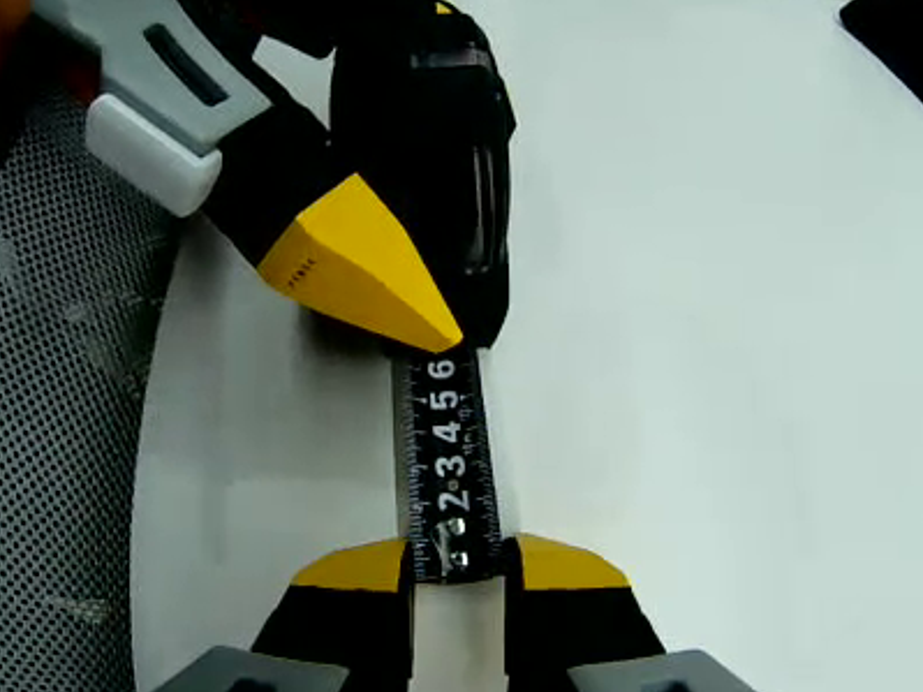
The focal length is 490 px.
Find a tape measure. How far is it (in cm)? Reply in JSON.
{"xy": [452, 524], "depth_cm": 10.8}
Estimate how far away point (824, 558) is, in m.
0.110
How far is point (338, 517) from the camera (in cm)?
12.9
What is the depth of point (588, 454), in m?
0.137
